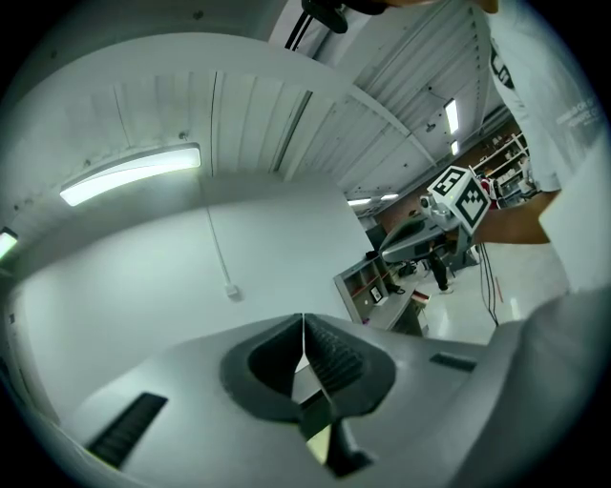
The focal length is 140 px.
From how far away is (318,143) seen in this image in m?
1.682

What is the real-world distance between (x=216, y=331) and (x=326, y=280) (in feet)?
3.736

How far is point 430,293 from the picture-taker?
7.705 feet

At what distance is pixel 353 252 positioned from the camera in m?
1.910

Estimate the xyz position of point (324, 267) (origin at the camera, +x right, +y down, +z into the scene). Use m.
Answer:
(0.212, 0.264, 1.587)

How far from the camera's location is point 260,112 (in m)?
0.983

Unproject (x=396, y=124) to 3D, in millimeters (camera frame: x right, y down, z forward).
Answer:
(1291, -1695, 1477)

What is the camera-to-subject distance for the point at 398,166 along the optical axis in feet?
11.024

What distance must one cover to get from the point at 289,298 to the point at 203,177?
5.186ft

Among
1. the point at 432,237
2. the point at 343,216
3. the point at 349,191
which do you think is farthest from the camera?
the point at 349,191

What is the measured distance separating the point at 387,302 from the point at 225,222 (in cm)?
205.4

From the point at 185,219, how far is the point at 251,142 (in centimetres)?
99.8

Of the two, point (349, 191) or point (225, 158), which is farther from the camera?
point (349, 191)

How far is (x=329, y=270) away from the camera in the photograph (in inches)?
63.34

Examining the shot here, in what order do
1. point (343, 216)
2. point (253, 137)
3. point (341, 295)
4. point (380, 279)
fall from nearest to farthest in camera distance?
point (253, 137) < point (341, 295) < point (380, 279) < point (343, 216)

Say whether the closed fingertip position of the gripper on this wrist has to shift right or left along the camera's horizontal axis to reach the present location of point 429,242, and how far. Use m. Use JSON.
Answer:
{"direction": "right", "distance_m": 0.173}

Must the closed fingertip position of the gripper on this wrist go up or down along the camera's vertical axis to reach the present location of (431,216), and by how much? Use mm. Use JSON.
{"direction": "up", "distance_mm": 97}

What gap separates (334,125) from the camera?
1.471 meters

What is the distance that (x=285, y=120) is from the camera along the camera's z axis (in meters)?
1.168

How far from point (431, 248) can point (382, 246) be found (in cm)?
7.8

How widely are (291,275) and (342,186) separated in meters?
2.733

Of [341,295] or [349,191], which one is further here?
[349,191]

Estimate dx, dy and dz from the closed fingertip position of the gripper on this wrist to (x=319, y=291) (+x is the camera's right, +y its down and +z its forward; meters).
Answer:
(0.139, 0.439, 1.337)

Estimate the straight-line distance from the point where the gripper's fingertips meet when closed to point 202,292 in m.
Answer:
1.232

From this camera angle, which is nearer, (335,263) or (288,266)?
(288,266)

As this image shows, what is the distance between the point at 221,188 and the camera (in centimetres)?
137.9

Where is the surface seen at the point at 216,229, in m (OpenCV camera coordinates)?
(-0.821, -0.136, 1.205)
